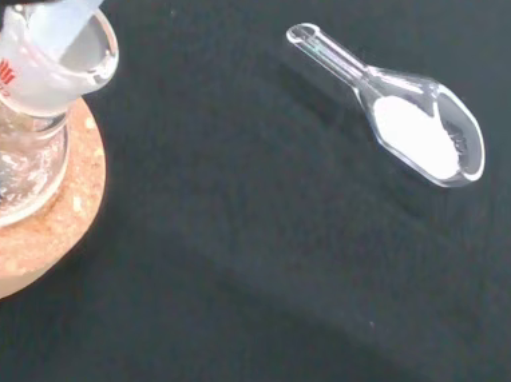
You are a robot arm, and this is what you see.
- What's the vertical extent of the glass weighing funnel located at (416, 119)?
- 0.8 in
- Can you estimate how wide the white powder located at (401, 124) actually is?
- 0.8 in
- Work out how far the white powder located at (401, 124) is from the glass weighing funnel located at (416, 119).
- 0.3 in
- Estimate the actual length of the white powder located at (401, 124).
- 1.9 in
